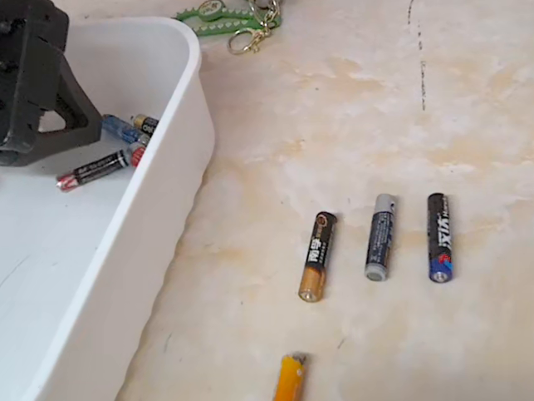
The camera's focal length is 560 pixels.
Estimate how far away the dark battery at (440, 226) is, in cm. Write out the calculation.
Physical size ≈ 4.3 cm
Opposite edges: (440, 193), (440, 282)
Size in the image = 282 - 193 = 89 px
Distance = focal length * physical size / size in the image = 560 * 4.3 / 89 = 27.1 cm
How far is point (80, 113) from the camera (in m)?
0.300
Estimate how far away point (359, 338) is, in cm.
24.4
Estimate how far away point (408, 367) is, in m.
0.231
